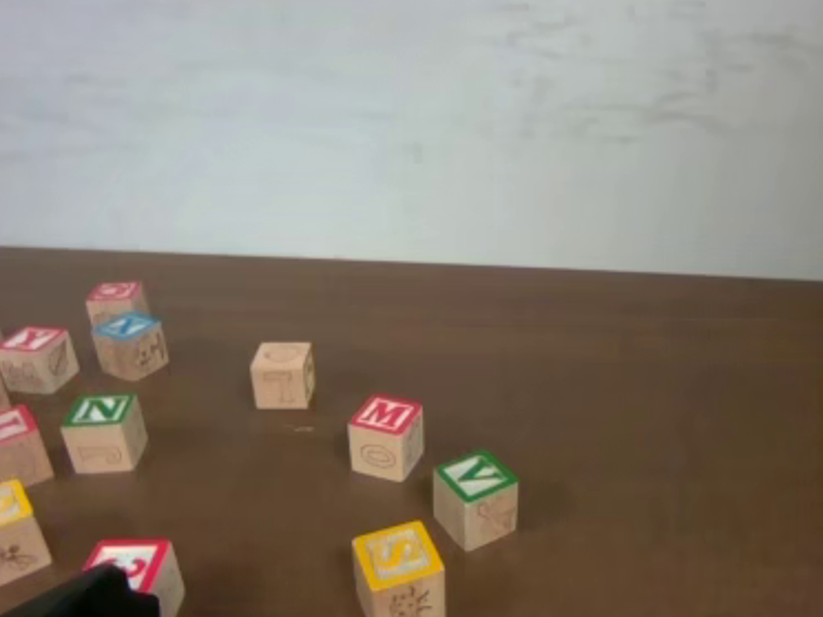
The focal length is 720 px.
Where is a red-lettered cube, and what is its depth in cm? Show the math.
Location: (38, 368)
Edges: (36, 328), (36, 392)
Size in pixels = 392 − 328 = 64 px
Actual size ≈ 4.0 cm
Distance = focal length × actual size / size in pixels = 720 × 4.0 / 64 = 45.0 cm
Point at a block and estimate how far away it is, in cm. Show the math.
Location: (397, 558)
Edges: (359, 592), (444, 568)
Size in pixels = √((444 − 359)² + (592 − 568)²) = 88 px
Actual size ≈ 3.4 cm
Distance = focal length × actual size / size in pixels = 720 × 3.4 / 88 = 27.8 cm
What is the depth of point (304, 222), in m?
0.619
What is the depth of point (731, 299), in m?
0.581
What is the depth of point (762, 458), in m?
0.401
